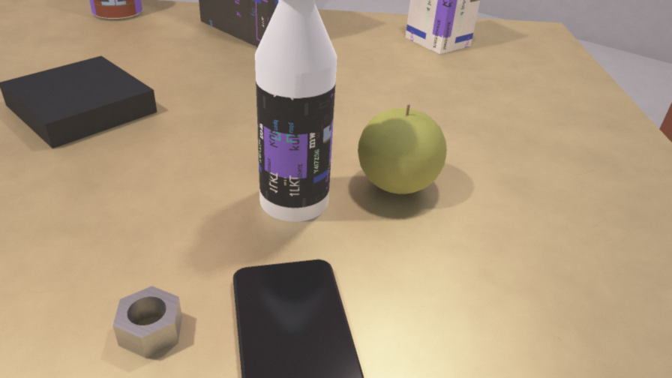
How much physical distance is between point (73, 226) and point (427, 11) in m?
0.556

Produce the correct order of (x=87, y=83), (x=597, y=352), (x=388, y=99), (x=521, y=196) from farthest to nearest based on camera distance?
1. (x=388, y=99)
2. (x=87, y=83)
3. (x=521, y=196)
4. (x=597, y=352)

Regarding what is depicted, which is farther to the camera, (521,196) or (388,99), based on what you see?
(388,99)

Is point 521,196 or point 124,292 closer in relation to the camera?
point 124,292

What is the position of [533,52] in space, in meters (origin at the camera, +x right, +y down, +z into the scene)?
(0.294, -0.203, 0.820)

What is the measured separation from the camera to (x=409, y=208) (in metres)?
0.499

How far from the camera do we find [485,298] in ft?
1.362

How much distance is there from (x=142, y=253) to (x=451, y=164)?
1.011 ft

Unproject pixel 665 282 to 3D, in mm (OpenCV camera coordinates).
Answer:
(263, 74, 440)

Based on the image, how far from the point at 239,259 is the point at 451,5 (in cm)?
50.0

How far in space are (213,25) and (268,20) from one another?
131mm

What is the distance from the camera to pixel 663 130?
1765 mm

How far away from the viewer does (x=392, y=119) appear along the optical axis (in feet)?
1.576

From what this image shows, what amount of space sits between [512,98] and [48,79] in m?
0.542

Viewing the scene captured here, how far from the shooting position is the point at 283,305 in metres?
0.388

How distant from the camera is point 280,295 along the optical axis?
0.395m

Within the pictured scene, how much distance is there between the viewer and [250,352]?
1.163 ft

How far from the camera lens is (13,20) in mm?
809

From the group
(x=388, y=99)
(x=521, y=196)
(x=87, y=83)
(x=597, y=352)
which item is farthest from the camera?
(x=388, y=99)

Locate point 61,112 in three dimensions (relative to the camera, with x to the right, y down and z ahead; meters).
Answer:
(-0.272, -0.075, 0.545)

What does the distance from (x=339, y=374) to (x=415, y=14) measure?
601mm

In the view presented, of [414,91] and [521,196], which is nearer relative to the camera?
[521,196]

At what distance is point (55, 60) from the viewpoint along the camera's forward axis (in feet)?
2.322
